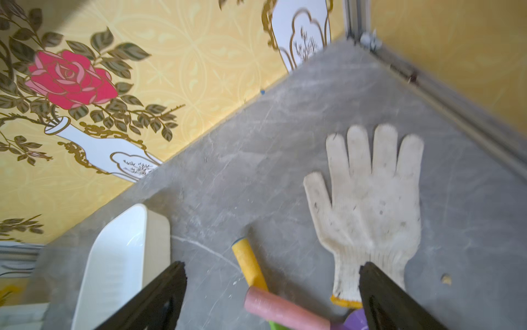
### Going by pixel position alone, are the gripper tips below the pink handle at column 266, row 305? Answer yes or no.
No.

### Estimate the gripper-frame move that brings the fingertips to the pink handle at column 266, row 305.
The gripper should go 1 millimeter to the left, 147 millimeters down and 64 millimeters forward.

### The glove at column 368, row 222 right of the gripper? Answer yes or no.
Yes

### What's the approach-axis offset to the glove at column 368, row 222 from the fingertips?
120 millimeters from the fingertips.

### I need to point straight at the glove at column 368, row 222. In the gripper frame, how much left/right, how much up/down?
To line the gripper up with the glove at column 368, row 222 in its own frame, it should move 130 millimeters right and 79 millimeters down.

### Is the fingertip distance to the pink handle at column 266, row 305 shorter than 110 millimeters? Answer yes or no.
No

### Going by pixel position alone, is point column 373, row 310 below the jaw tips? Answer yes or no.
Yes.

